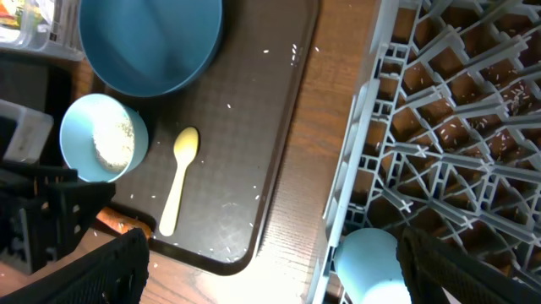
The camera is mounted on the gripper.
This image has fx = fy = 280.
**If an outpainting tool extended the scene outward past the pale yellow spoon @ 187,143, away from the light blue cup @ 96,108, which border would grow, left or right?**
Right.

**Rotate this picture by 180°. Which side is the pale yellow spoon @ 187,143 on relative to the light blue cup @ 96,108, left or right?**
Left.

